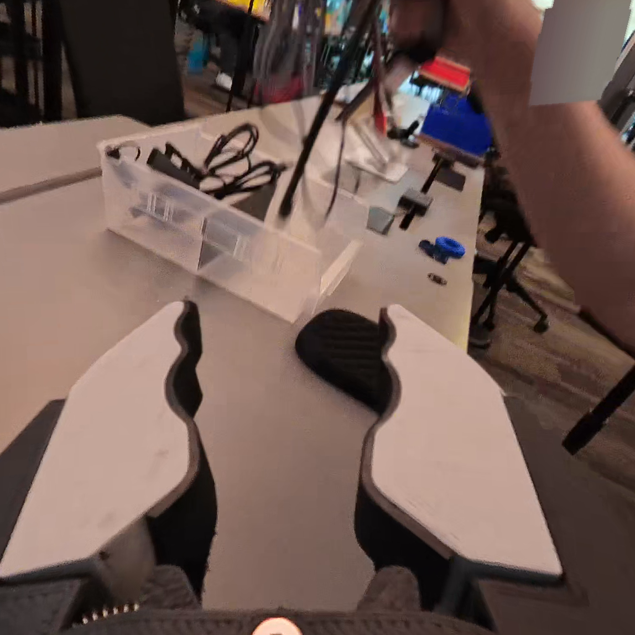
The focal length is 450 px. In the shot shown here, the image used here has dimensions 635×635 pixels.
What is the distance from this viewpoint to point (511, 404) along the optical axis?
0.298 ft

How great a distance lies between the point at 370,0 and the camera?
275 millimetres

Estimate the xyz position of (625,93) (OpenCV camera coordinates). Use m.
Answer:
(1.038, -0.755, 1.621)

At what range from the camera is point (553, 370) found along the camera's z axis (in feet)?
7.182

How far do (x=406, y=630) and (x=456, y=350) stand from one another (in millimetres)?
66

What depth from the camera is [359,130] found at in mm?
1312

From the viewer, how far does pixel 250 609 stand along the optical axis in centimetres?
26.4

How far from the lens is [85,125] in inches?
30.69

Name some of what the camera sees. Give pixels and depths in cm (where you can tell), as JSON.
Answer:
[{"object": "clear plastic box", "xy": [219, 219]}, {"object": "dark bar", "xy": [297, 173], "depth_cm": 40.0}]

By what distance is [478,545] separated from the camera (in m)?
0.064

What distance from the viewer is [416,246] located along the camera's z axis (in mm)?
951

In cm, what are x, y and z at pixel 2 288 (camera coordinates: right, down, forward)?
(-29.6, -2.7, 40.0)
